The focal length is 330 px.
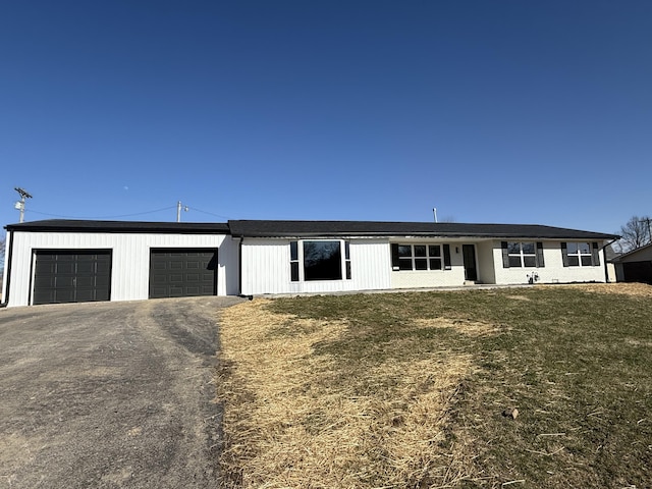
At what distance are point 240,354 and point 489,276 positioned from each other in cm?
1499

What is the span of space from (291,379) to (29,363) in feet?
13.2

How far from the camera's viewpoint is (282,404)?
11.0 ft

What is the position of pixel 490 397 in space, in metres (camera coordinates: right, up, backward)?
(1.67, -1.56, -3.38)

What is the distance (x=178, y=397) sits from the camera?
3.60 m

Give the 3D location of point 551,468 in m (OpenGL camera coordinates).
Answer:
(1.54, -1.52, -2.26)

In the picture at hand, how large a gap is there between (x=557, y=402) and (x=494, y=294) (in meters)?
9.33

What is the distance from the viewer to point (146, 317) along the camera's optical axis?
28.3ft

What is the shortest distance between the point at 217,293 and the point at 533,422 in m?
12.5

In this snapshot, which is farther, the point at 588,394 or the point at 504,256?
the point at 504,256

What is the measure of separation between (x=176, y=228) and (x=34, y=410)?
11.3 m

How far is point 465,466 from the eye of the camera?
2.30 meters

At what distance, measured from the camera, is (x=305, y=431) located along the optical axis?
279 centimetres

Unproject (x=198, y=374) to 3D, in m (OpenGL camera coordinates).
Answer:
(-1.68, -1.70, -4.36)

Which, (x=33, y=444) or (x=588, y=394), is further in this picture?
(x=588, y=394)

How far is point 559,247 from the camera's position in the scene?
17594mm

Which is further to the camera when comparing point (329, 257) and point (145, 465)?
point (329, 257)

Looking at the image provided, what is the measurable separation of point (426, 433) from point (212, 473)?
1.66 m

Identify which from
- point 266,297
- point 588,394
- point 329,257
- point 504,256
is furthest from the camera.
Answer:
point 504,256

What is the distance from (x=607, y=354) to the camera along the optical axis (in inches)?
193

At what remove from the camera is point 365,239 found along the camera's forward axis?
1451 centimetres

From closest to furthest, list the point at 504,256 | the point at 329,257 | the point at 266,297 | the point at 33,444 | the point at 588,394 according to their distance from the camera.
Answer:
the point at 33,444 → the point at 588,394 → the point at 266,297 → the point at 329,257 → the point at 504,256

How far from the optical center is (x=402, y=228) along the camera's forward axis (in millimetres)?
16922
